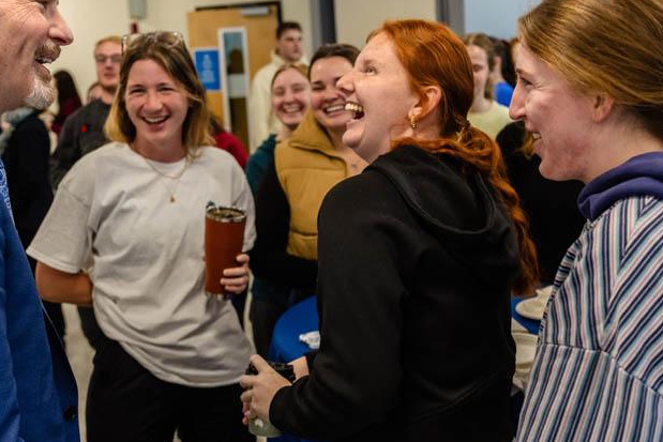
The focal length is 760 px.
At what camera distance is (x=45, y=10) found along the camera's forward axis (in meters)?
1.19

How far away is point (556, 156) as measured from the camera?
1053mm

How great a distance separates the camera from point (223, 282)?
1.85m

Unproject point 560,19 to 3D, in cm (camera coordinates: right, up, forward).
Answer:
(31, 27, 102)

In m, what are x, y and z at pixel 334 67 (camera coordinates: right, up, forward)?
(0.01, 0.53, 2.66)

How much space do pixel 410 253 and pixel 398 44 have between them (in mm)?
460

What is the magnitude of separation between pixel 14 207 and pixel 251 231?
2.18 meters

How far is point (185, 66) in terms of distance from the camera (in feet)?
6.93

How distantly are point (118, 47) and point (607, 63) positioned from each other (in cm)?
418

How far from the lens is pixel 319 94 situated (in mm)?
2668

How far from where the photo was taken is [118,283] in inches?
78.3

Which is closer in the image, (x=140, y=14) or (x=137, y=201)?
(x=137, y=201)

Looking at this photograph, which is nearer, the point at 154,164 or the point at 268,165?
the point at 154,164

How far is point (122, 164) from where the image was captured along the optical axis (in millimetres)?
2024

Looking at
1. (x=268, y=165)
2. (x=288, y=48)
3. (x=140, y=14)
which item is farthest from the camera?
(x=140, y=14)

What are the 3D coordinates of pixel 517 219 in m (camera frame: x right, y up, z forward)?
(0.37, 0.00, 1.48)

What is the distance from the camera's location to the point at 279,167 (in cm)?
260

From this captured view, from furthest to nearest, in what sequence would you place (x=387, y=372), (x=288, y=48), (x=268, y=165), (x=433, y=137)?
(x=288, y=48) → (x=268, y=165) → (x=433, y=137) → (x=387, y=372)

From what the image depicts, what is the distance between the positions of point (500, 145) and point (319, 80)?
32.7 inches

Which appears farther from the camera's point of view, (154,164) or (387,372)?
(154,164)

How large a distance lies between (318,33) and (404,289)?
5.73m

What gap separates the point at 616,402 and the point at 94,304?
154 cm

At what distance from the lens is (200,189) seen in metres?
2.06
